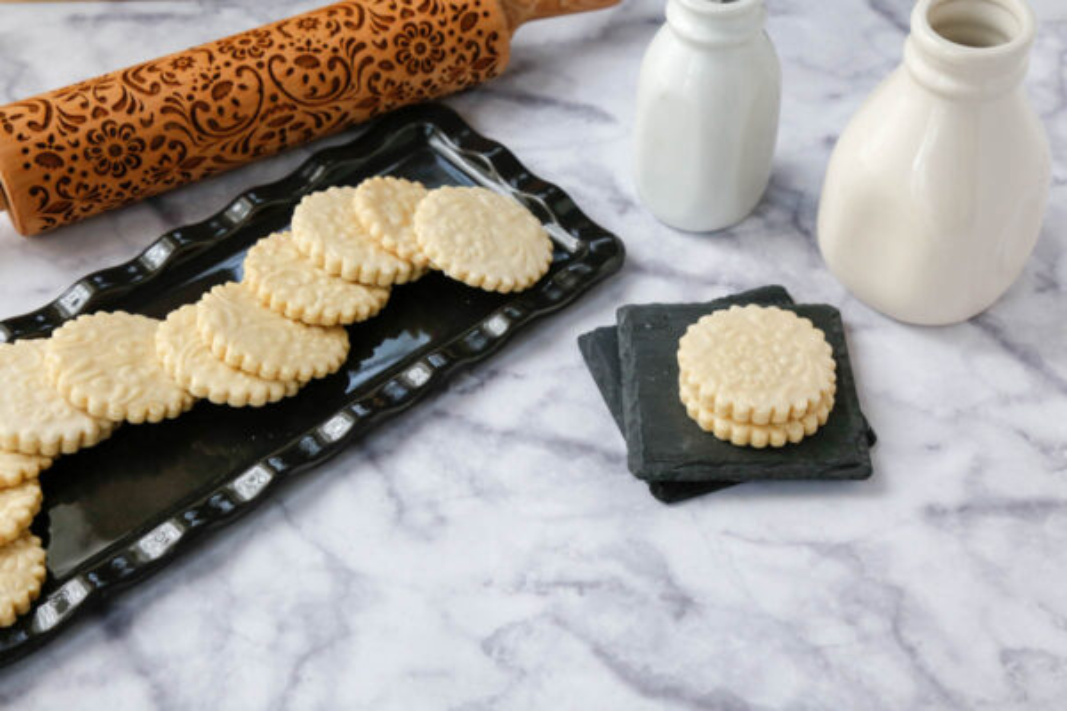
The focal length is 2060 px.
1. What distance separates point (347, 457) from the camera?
roughly 851 mm
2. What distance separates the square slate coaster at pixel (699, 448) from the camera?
roughly 826 mm
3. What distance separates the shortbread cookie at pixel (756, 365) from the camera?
roughly 828 mm
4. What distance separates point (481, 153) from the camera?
roughly 949 mm
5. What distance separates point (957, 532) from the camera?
roughly 827 mm
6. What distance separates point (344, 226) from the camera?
roughly 882 mm
